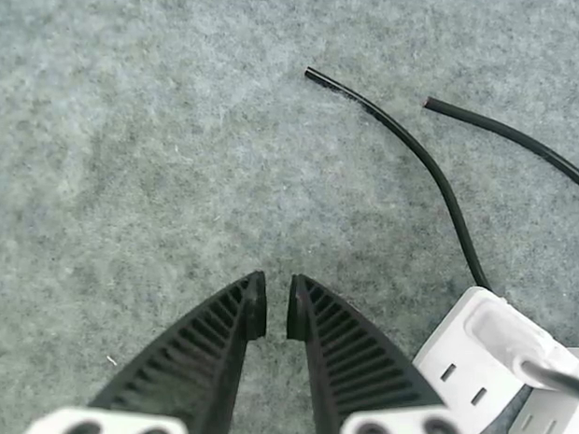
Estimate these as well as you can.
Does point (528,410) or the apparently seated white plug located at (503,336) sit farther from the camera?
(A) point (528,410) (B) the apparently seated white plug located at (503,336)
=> (A) point (528,410)
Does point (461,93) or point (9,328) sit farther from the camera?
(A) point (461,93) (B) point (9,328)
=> (A) point (461,93)
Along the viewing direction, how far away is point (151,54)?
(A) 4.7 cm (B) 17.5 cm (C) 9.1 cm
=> (B) 17.5 cm
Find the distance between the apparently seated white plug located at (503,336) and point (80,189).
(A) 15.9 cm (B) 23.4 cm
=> (A) 15.9 cm
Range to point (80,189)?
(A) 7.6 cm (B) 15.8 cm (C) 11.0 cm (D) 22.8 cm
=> (B) 15.8 cm
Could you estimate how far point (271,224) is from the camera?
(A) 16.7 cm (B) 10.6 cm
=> (A) 16.7 cm
